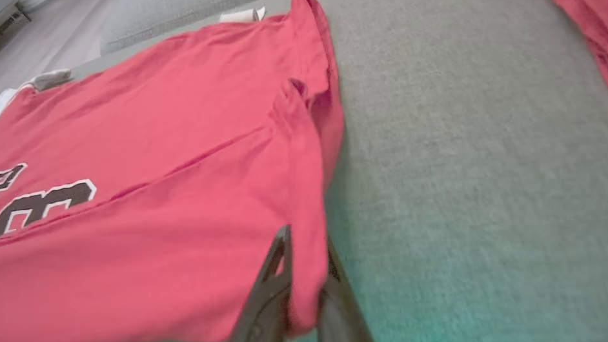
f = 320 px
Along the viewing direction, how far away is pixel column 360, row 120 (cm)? approx. 16.5 cm
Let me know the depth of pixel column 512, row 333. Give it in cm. approx. 9.5 cm
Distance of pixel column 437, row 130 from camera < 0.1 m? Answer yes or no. no
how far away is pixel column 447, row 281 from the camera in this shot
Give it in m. approx. 0.109 m
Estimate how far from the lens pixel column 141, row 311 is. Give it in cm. approx. 11.5 cm
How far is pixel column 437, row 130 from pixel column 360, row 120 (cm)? approx. 3.7 cm
